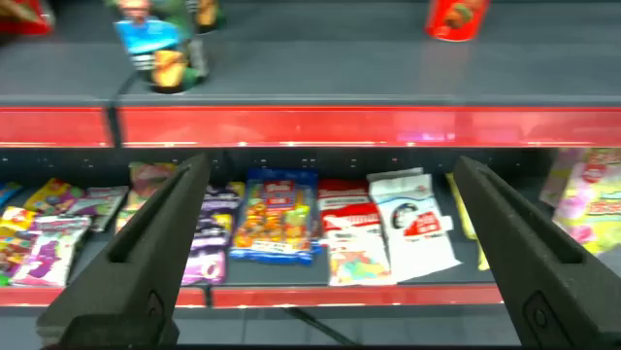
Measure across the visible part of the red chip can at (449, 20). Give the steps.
Actual span ≈ 6.4 cm
Edges: (427, 20), (481, 20)
Span in the image = 481 - 427 = 54 px
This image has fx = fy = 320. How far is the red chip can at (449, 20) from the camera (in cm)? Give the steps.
Distance = focal length * actual span / span in the image = 320 * 6.4 / 54 = 37.9 cm
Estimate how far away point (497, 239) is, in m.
0.102
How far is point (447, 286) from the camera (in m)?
0.614
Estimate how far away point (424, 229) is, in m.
0.647
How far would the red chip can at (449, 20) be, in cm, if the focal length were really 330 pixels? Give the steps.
Distance = focal length * actual span / span in the image = 330 * 6.4 / 54 = 39.1 cm
